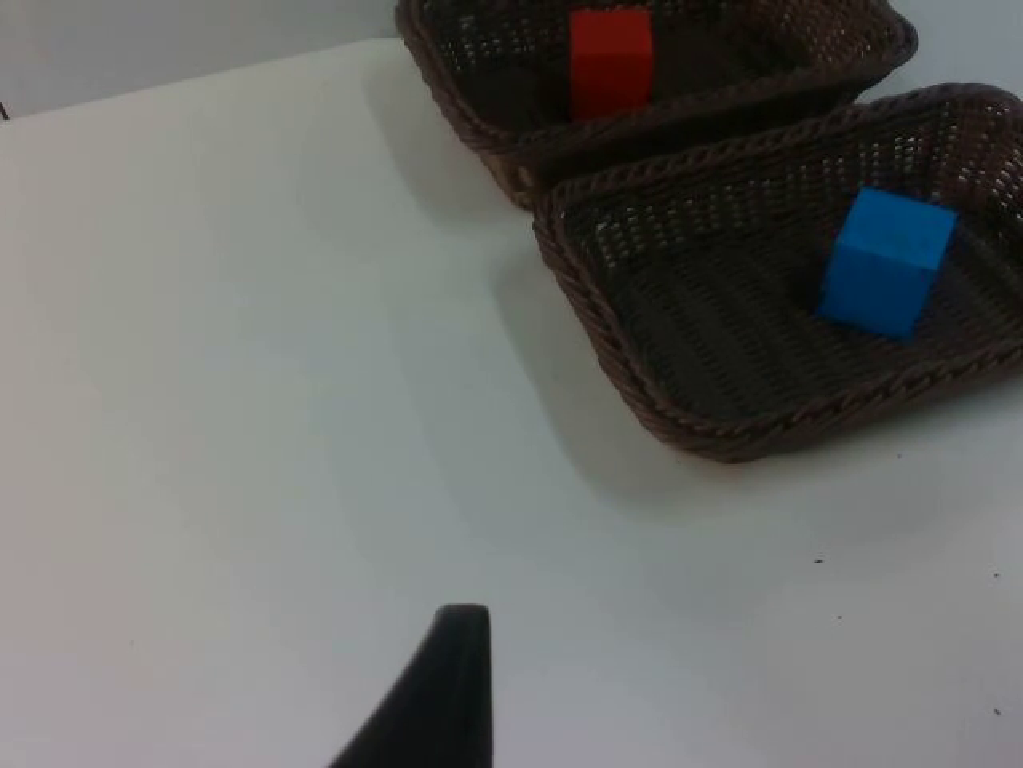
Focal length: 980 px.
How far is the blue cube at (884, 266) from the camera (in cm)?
49.0
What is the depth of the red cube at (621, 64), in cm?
59.3
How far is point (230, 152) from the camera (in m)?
0.653
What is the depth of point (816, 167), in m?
0.558
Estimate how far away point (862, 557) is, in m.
0.447
